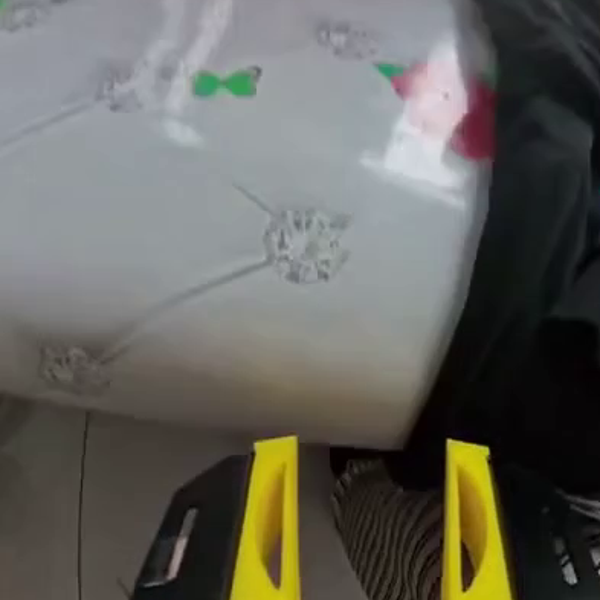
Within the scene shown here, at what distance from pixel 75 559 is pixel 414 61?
119.5 centimetres

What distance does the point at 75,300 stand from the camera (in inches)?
7.92

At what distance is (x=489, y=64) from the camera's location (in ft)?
1.011

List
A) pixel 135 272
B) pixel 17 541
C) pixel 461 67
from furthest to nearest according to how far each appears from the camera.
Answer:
pixel 17 541 > pixel 461 67 > pixel 135 272

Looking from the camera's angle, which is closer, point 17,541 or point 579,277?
point 579,277

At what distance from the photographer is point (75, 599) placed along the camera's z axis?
852 millimetres

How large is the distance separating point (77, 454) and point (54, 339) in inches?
38.49

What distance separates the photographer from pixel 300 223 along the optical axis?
22.4 cm

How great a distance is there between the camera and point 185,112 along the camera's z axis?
237mm

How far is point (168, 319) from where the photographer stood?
0.206 meters

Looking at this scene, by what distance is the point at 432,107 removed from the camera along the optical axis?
0.898 feet

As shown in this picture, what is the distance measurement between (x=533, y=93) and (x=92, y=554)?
120.8 centimetres

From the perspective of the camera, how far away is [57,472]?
0.973m

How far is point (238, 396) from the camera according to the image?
21.9cm

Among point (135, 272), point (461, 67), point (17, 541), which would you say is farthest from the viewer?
point (17, 541)

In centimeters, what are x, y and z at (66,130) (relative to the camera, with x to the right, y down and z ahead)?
(-12.9, -10.0, 22.2)

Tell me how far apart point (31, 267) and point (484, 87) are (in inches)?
12.25

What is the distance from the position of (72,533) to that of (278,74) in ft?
3.657

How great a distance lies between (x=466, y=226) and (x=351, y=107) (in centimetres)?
10.0

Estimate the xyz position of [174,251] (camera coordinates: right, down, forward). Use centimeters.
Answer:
(-6.0, -2.5, 21.0)

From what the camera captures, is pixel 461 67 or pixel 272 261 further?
pixel 461 67

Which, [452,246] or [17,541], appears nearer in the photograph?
[452,246]

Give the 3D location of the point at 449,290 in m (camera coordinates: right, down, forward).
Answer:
(0.079, -0.008, 0.225)
